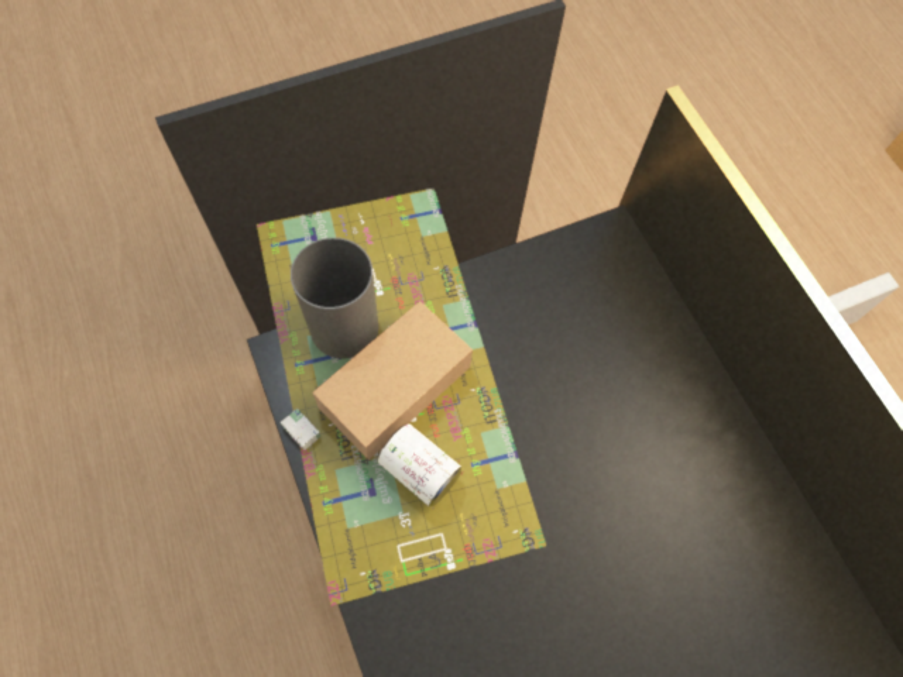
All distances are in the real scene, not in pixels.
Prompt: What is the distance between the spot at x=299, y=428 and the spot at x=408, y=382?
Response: Approximately 18 cm.

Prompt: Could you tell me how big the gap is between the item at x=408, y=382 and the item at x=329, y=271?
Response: Approximately 2 cm.

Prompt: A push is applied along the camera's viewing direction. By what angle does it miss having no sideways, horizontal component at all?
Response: Approximately 24°.

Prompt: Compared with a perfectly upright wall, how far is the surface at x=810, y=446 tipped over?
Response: Approximately 0°.

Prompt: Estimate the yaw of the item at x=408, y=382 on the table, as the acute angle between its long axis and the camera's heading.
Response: Approximately 41°.

